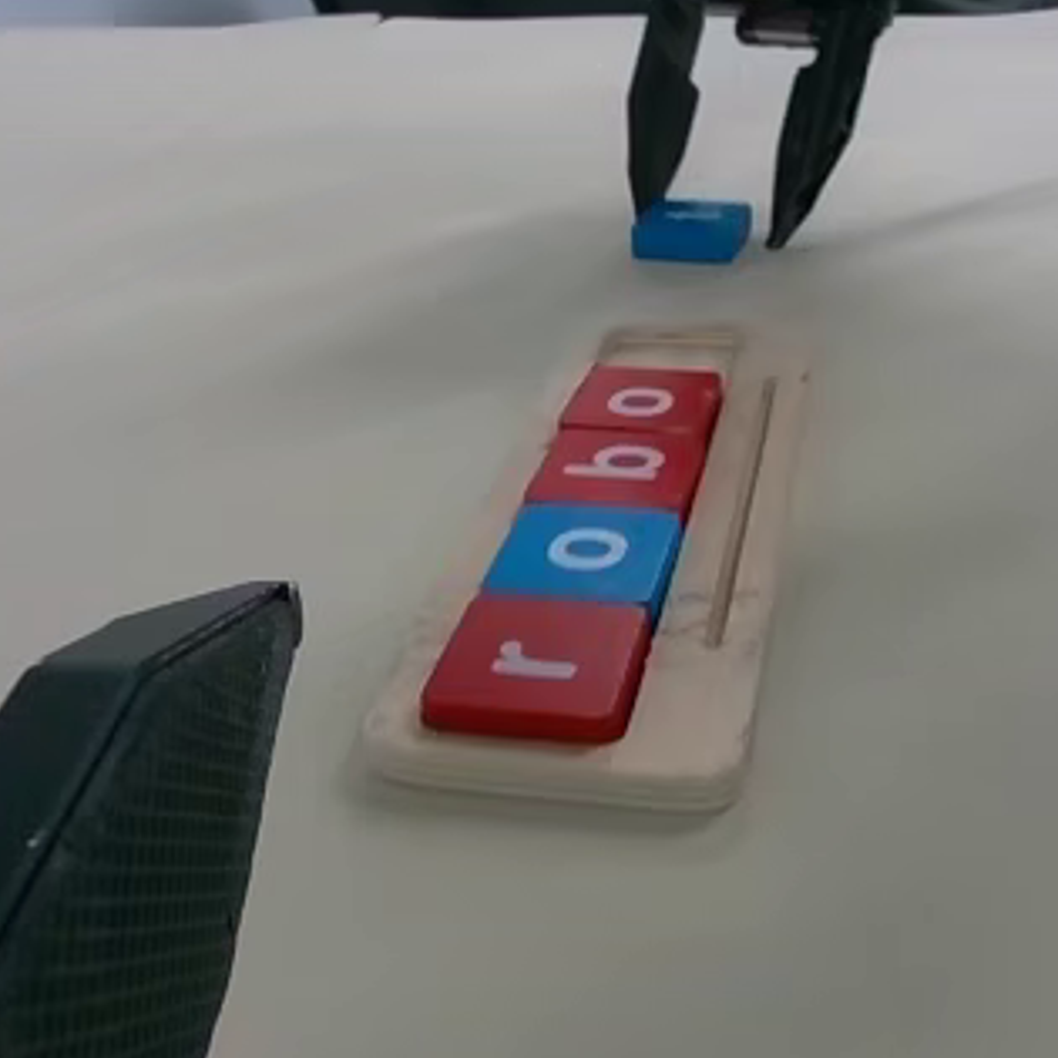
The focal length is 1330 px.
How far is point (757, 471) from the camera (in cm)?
30.0
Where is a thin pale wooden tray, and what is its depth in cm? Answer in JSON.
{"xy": [676, 764], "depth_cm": 21.6}
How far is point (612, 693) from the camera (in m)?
0.222
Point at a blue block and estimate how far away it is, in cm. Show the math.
Pixel: (602, 555)
Endpoints: (504, 542), (674, 566)
Apparent size = √((674 - 504)² + (566 - 542)²) = 172 px
Real size ≈ 3.5 cm
Distance = focal length · real size / apparent size = 1330 · 3.5 / 172 = 27.1 cm
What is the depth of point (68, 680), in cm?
7.5
